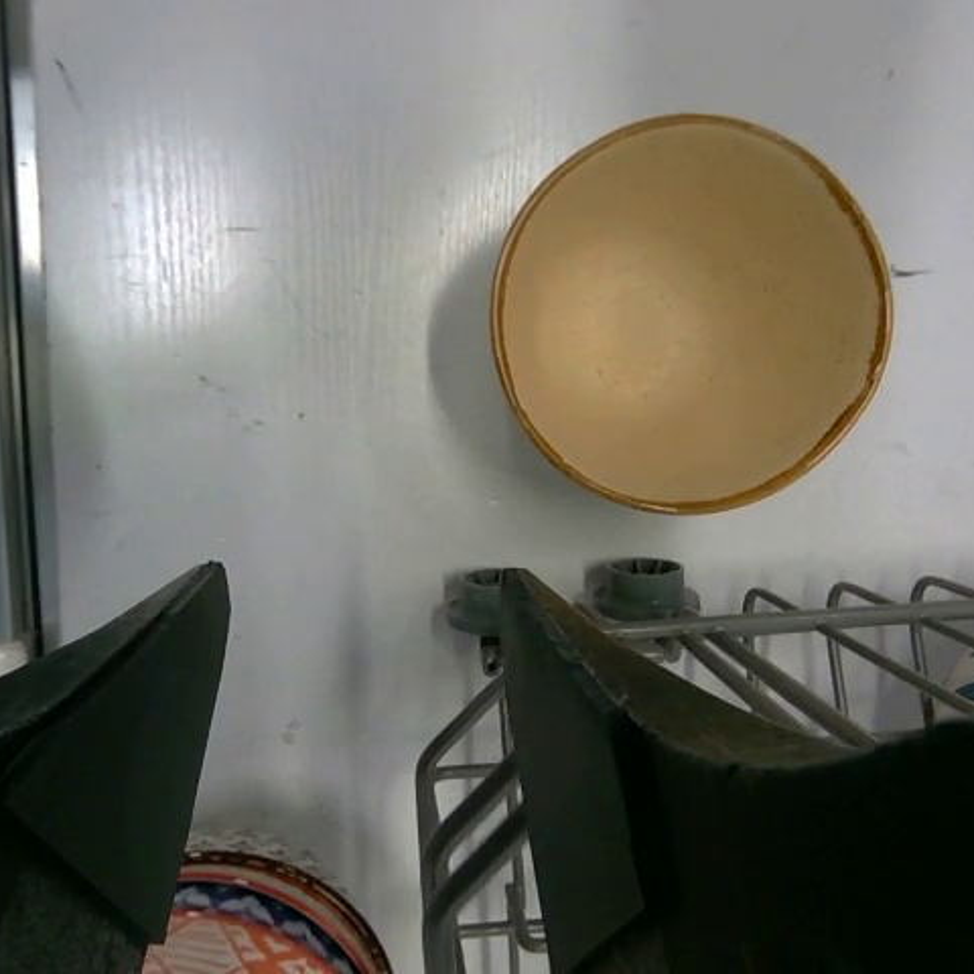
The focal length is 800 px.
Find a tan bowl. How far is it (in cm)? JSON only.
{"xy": [692, 309], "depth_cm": 27.2}
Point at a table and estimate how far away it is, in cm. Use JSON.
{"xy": [291, 305], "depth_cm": 28.0}
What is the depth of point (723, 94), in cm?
27.7
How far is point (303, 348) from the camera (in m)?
0.282
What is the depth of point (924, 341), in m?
0.291
